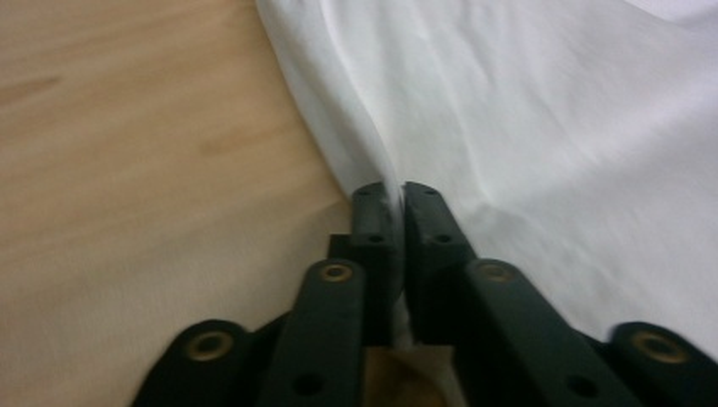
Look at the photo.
* **camera-to-pixel column 92, row 250 distance (millimetres):** 107
* **farther of pixel column 115, row 316 and pixel column 329, row 372:** pixel column 115, row 316
* **pixel column 508, row 121 to pixel column 456, row 317 depth separation (millimetres):** 50
* **more distant: pixel column 187, row 102 or pixel column 70, row 311:** pixel column 187, row 102
* **pixel column 508, row 121 to pixel column 456, row 317 dist (millimetres):** 78
* **Euclidean distance pixel column 115, row 316 to pixel column 70, row 311 (millimetres):** 13
